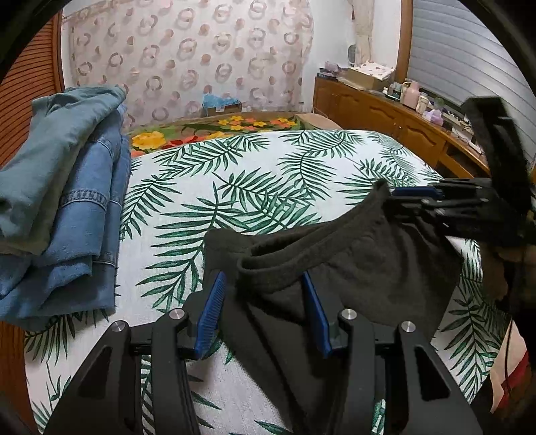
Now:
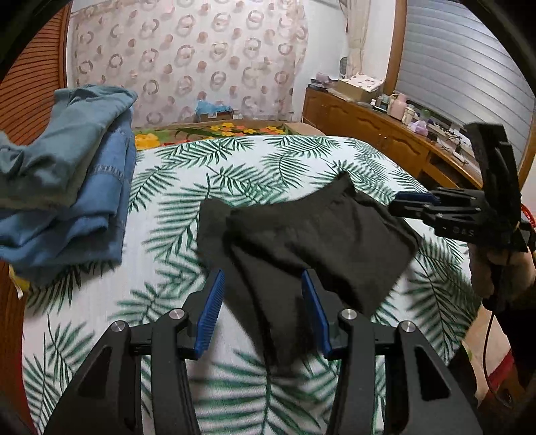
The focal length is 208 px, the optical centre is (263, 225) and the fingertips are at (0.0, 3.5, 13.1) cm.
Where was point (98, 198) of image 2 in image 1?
[75, 239]
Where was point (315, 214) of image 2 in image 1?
[353, 243]
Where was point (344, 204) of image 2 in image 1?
[384, 224]
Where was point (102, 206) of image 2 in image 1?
[79, 249]
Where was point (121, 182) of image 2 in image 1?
[104, 208]
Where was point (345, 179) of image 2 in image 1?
[384, 189]
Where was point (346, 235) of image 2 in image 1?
[389, 266]
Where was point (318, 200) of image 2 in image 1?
[356, 222]
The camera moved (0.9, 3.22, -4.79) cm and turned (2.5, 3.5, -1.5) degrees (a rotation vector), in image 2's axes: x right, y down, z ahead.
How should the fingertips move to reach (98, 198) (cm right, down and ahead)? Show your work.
In image 1: (75, 239)
Lens distortion: too large to triangulate
Depth ≈ 13.4 cm
Right of the camera ≈ -14.0 cm
Down from the camera ≈ -2.3 cm
Offset = (right, down, depth) - fingertips = (-14.0, -2.3, 13.4) - (0.0, 3.5, 13.1) = (-14.0, -5.8, 0.3) cm
If I closed now, would that point be between the fingertips? no
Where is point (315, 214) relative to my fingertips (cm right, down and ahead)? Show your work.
In image 1: (353, 243)
Lens distortion: small
Without the rotation = (353, 243) rotated by (-2.5, -3.5, 1.5) degrees = (338, 254)
Shift in y = 254 - 214 = 40 px
Pixels from centre = 254 - 225 = 29 px
Depth = (focal length · move down - pixels from centre · move ahead) / shift = (208 · 3.22 - 29 · (-4.79)) / 40 = (669.76 - (-138.91)) / 40 = 808.67 / 40 = 20.2 cm
Right of the camera ≈ 5.2 cm
Down from the camera ≈ -1.1 cm
Offset = (right, down, depth) - fingertips = (5.2, -1.1, 20.2) - (0.0, 3.5, 13.1) = (5.2, -4.6, 7.1) cm
If I closed now, would that point be between the fingertips? no
